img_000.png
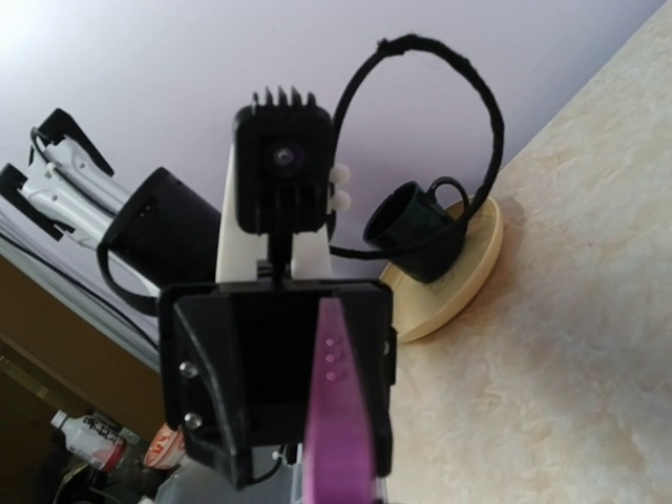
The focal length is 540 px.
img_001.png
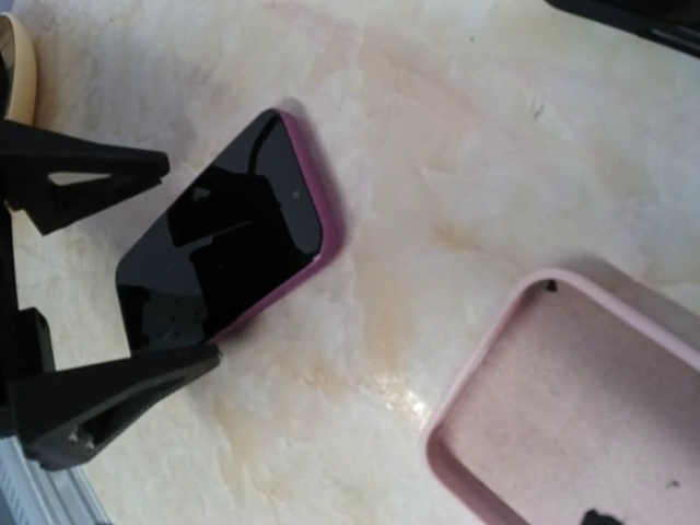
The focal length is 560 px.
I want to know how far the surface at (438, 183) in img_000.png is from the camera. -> 0.586 m.
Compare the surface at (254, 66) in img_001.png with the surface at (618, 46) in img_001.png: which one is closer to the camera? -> The surface at (618, 46) in img_001.png.
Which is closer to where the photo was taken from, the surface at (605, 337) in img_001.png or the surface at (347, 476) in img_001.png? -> The surface at (605, 337) in img_001.png.
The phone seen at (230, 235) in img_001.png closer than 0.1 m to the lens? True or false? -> False.
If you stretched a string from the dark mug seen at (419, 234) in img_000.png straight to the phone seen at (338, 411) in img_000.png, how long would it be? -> 0.483 m.
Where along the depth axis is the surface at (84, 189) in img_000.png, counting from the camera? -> 0.397 m.
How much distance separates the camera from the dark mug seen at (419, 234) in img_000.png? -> 0.574 m.
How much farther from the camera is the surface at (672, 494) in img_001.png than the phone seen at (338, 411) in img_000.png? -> 0.024 m.
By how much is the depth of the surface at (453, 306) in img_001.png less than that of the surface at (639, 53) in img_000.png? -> 0.373 m.
